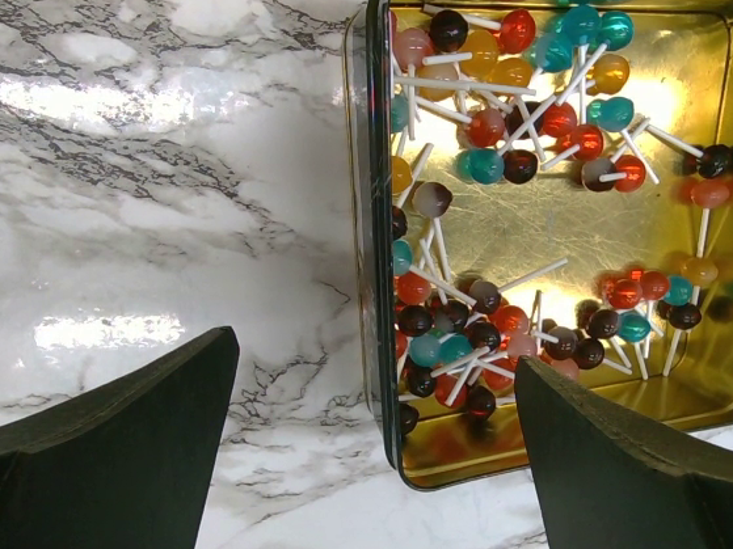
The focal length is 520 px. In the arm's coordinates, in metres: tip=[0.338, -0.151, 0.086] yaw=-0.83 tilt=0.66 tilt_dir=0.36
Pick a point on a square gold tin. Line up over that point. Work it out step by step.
Square gold tin: at (716, 54)
Where the gripper would land: (330, 309)
Gap right in the image ≈ 0.168 m
Gap up in the image ≈ 0.104 m
Image right, in the arm's axes = (cos(yaw), sin(yaw)) = (cos(-0.83), sin(-0.83)) = (0.675, -0.738)
Image up, in the arm's axes = (-sin(yaw), cos(yaw)) = (0.738, 0.675)
Move = gap right × image right + gap up × image up = 0.168 × (0.675, -0.738) + 0.104 × (0.738, 0.675) = (0.190, -0.054) m
New position = tip + move = (0.338, -0.151) + (0.190, -0.054) = (0.528, -0.205) m
Distance to move = √(0.190² + (-0.054)²) = 0.198 m
Lined up before moving (within 0.02 m)? 0.198 ≥ 0.02, so no
